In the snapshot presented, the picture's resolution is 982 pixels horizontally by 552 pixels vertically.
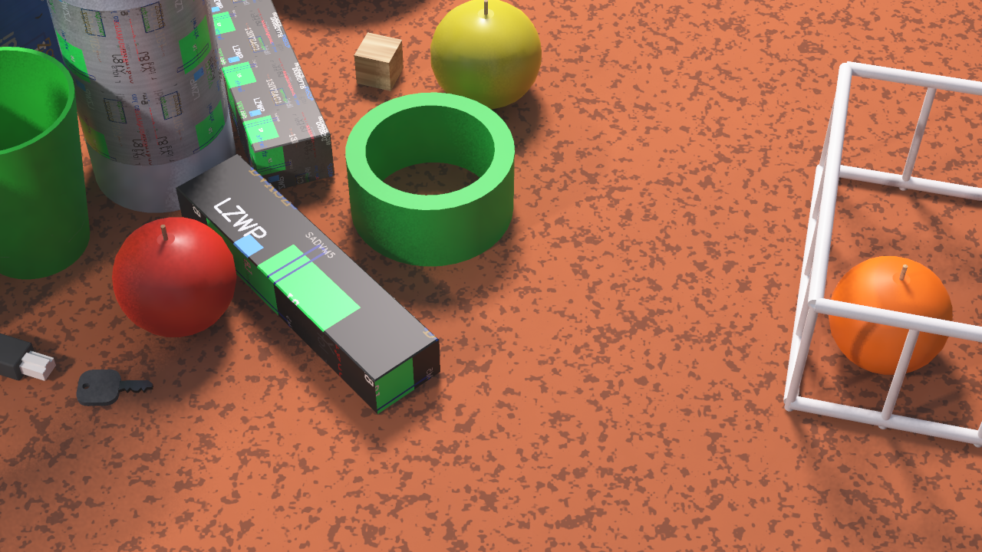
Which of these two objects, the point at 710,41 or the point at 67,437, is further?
the point at 710,41

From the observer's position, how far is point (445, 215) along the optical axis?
33.79 inches

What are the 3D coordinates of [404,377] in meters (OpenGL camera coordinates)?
(-0.047, -0.055, -0.814)

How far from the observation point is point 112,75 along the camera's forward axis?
32.89 inches

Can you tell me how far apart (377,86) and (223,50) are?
10.2 cm

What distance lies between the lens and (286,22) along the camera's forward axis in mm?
1037

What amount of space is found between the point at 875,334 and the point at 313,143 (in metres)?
0.349

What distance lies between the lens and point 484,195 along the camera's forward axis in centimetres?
86.1

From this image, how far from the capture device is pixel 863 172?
930mm

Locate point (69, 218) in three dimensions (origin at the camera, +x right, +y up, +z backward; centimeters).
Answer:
(-24.0, 3.3, -86.1)

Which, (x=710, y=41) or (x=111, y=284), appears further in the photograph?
(x=710, y=41)

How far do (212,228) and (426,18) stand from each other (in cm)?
25.1

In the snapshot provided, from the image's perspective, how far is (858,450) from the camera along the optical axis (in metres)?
0.804

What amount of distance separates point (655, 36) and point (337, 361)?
1.156ft

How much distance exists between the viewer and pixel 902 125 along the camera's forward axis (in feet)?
3.185

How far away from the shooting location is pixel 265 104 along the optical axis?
0.928m

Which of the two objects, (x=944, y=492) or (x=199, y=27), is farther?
(x=199, y=27)

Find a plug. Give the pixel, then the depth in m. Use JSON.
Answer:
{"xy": [23, 359], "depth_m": 0.827}

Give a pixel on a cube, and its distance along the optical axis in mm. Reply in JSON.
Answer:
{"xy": [379, 61], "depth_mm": 975}
